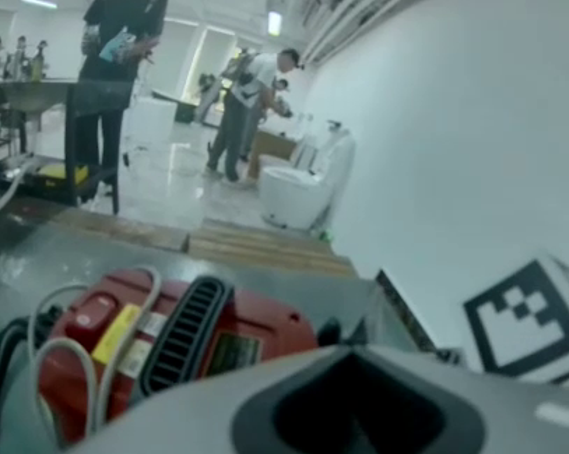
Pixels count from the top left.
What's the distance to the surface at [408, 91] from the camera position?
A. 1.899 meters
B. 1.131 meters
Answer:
B.
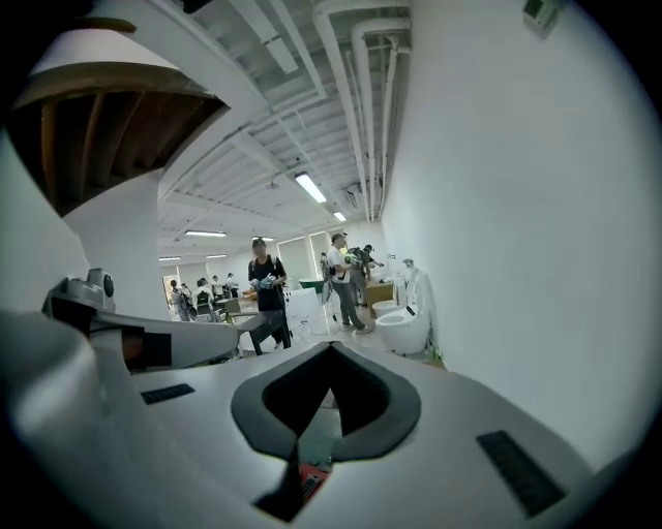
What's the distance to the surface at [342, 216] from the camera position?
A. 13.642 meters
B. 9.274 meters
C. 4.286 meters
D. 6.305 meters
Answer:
C.
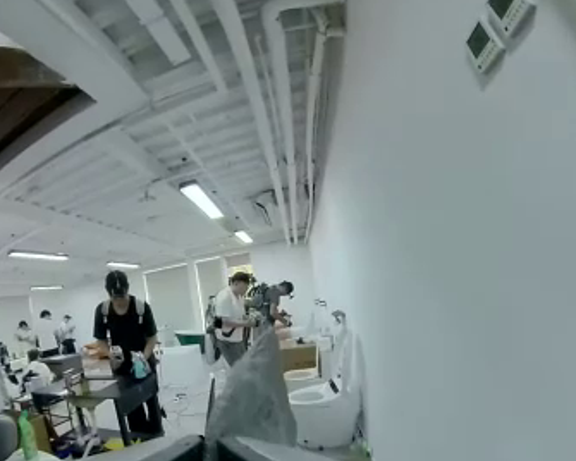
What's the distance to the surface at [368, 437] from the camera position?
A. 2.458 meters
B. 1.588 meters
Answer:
B.
